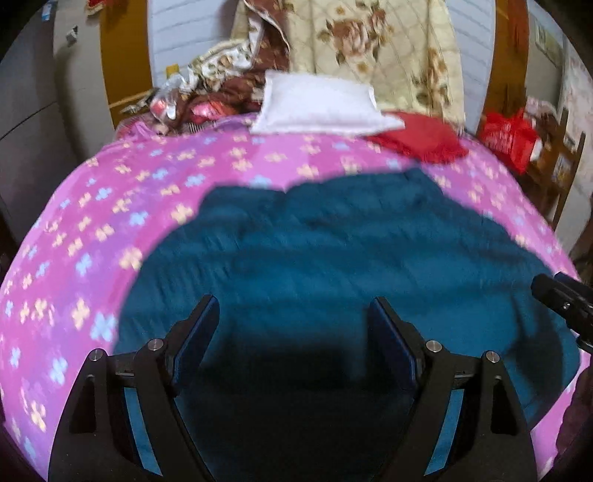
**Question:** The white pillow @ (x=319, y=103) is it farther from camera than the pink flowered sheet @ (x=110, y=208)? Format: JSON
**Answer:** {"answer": true}

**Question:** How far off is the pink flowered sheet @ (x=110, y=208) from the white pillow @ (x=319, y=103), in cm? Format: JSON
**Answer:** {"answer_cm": 59.2}

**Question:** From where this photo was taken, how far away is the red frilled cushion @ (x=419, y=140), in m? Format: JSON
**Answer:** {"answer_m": 0.510}

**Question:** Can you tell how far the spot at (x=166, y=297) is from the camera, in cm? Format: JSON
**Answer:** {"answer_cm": 14.7}

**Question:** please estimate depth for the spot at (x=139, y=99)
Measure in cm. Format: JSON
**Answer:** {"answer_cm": 77.8}

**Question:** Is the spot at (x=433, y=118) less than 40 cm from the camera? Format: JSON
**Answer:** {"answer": false}

